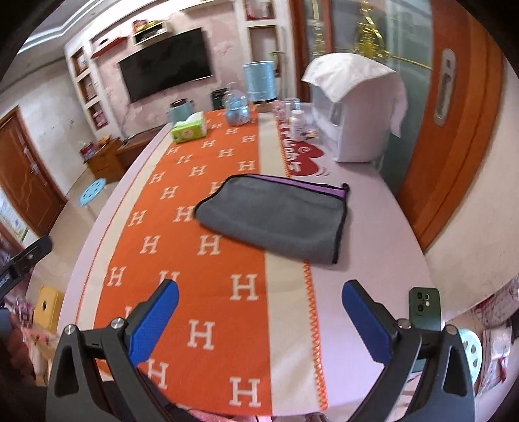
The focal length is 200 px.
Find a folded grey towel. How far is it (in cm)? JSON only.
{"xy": [276, 217], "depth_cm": 39.1}
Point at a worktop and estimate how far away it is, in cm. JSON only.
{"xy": [373, 260], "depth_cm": 31.6}
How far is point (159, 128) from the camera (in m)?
2.040
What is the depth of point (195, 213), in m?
0.400
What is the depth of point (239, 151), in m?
0.596
